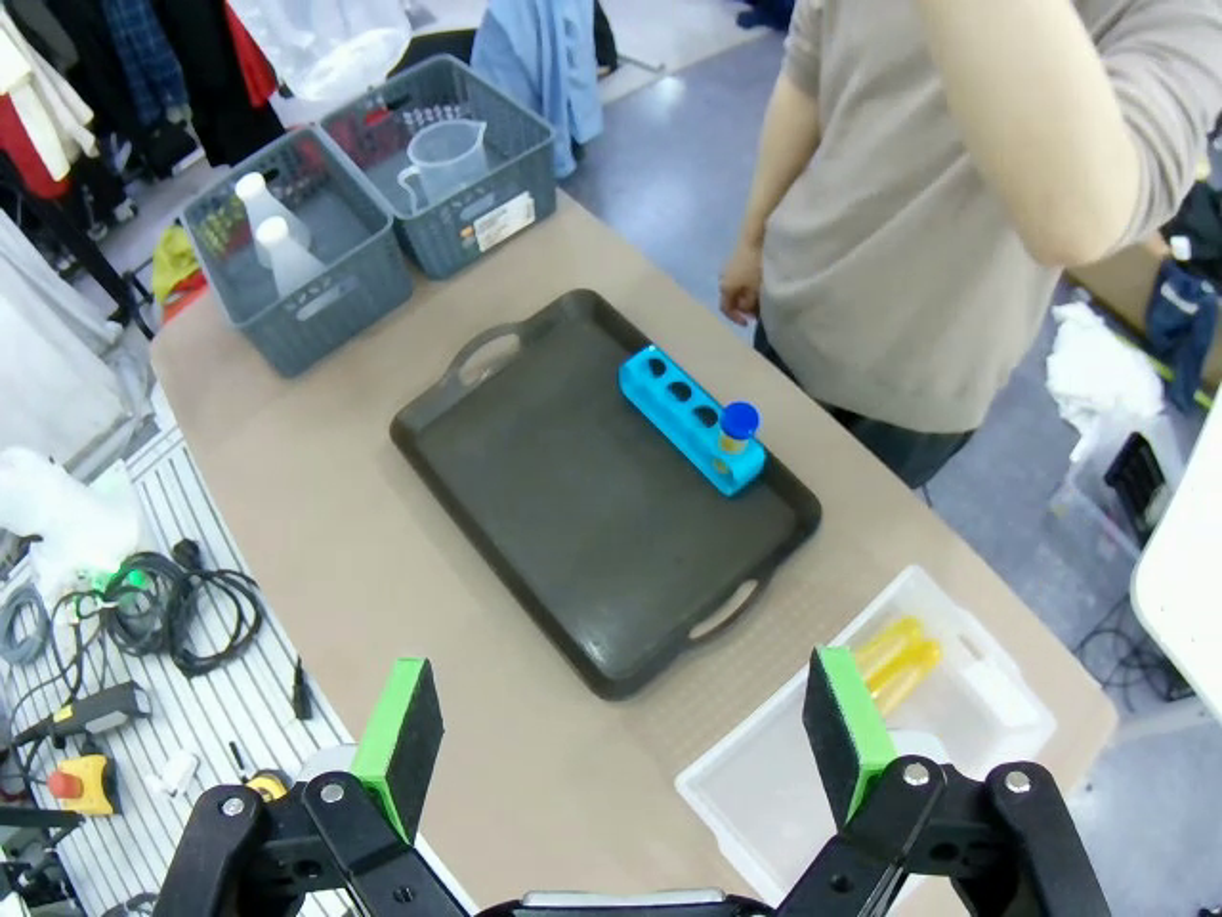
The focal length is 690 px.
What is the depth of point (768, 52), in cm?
249.2
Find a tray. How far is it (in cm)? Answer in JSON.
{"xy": [625, 554], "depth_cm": 67.4}
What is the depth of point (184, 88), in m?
1.32
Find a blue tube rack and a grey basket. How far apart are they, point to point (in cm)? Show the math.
Blue tube rack: at (663, 392), depth ≈ 68.3 cm
Grey basket: at (294, 329), depth ≈ 73.4 cm
Offset across the image ≈ 42.5 cm
Depth offset = 73.4 - 68.3 = 5.1 cm
Straight-line distance = √(offset across the image² + depth offset²) = √(42.5² + 5.1²) = 42.8 cm
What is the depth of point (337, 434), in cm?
75.8
